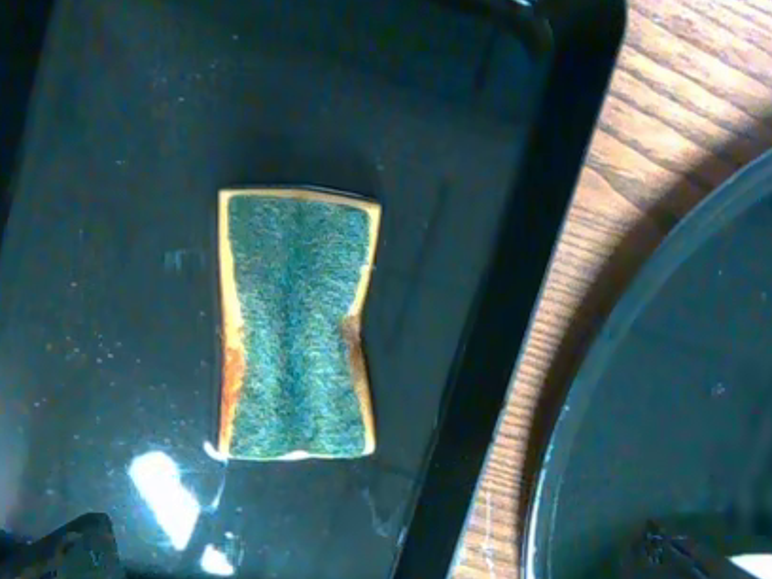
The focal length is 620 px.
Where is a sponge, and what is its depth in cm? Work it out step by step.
Pixel: (298, 326)
Edge pixels: (299, 188), (299, 458)
Size in the image = 458 − 188 = 270 px
Actual size ≈ 9.5 cm
Depth = focal length × actual size ÷ size in the image = 620 × 9.5 ÷ 270 = 21.8 cm
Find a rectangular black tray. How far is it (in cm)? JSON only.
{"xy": [12, 275], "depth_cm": 21.5}
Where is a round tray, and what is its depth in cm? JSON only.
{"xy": [710, 369], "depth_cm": 25.4}
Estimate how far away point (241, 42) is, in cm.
21.5
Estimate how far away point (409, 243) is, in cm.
23.3
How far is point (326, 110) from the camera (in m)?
0.222
